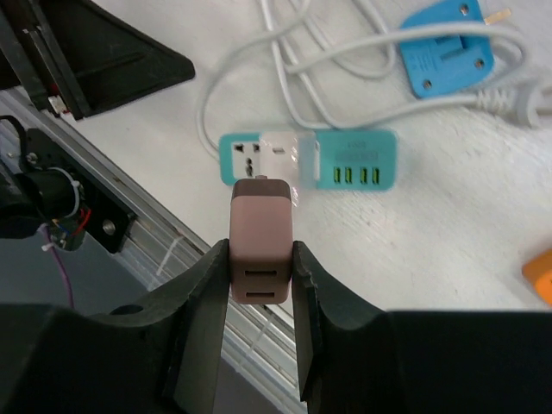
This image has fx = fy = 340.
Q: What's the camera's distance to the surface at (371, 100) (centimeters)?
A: 28.8 centimeters
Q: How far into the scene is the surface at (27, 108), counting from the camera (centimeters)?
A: 45.2 centimeters
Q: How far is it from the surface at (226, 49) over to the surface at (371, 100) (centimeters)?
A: 14.9 centimeters
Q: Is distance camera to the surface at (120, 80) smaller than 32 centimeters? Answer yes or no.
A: Yes
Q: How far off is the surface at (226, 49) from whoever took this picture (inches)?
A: 12.8 inches
